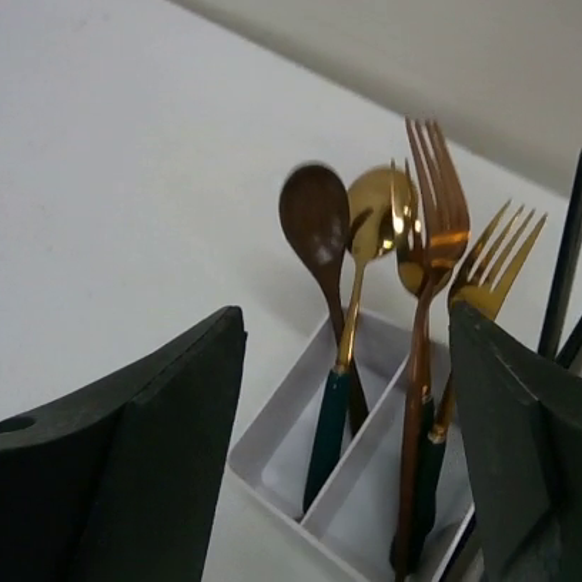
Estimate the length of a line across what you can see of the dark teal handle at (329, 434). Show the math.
True span ≈ 6.3 cm
Edges: (318, 492), (341, 373)
Span in pixels = √((341 − 318)² + (492 − 373)²) = 121 px
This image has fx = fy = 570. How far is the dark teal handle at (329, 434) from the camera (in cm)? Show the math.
Depth = focal length × true span / span in pixels = 570 × 6.3 / 121 = 29.7 cm
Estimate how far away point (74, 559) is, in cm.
6.6
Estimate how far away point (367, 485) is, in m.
0.299
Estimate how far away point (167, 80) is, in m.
0.455
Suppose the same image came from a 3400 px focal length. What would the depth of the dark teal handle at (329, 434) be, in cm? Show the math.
Depth = focal length × true span / span in pixels = 3400 × 6.3 / 121 = 177.0 cm
